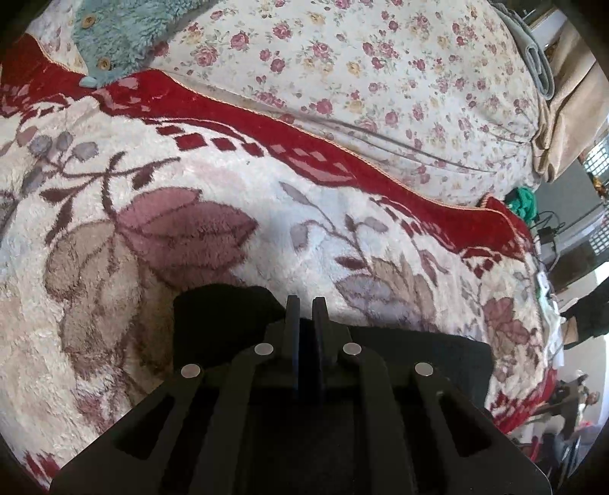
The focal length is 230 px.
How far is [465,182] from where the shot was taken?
41.6cm

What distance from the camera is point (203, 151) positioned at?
178 mm

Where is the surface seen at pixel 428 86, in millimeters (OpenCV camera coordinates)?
(234, -301, 309)

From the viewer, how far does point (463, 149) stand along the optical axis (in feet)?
1.24

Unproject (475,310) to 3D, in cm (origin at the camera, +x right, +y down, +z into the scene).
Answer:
(28.4, 10.0, 29.6)

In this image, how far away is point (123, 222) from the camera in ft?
0.37

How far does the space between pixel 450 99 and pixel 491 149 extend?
0.19 meters

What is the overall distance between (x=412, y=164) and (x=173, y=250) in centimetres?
40.4

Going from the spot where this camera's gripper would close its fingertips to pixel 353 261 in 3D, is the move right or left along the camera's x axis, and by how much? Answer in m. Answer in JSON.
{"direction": "right", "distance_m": 0.044}

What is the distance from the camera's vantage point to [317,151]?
0.28 m

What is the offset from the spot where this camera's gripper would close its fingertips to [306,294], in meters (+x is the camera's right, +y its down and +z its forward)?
(0.004, -0.004, 0.025)

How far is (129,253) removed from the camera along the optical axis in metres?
0.11

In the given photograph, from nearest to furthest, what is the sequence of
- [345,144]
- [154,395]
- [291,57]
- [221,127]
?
[154,395]
[221,127]
[291,57]
[345,144]

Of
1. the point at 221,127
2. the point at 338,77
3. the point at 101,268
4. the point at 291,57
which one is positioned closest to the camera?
the point at 101,268

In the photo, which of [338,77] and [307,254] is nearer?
[307,254]

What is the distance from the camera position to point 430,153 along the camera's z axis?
35.9 cm

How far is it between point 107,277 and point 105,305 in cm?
1.6

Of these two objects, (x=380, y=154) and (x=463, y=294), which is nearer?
(x=463, y=294)

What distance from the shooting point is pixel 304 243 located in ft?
0.59

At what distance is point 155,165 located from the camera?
14.5cm

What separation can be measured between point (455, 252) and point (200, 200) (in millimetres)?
432

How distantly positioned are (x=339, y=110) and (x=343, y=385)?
0.34m

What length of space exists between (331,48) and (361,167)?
19.3cm

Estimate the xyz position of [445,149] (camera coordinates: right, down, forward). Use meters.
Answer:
(0.280, -0.194, 0.365)

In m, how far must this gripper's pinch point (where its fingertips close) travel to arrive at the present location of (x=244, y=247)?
0.06

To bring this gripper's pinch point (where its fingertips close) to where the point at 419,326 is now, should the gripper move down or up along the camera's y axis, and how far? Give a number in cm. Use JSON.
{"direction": "down", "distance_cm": 3.8}
